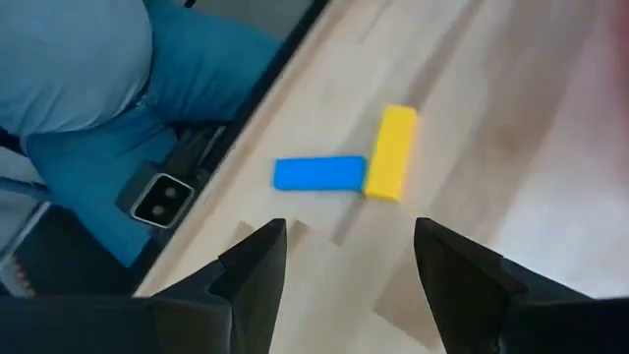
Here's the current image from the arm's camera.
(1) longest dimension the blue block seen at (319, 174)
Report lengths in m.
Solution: 0.075
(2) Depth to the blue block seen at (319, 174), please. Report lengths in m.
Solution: 0.254
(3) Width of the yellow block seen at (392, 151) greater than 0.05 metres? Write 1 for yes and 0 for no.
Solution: 0
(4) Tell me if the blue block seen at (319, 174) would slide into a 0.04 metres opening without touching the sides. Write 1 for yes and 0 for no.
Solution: 1
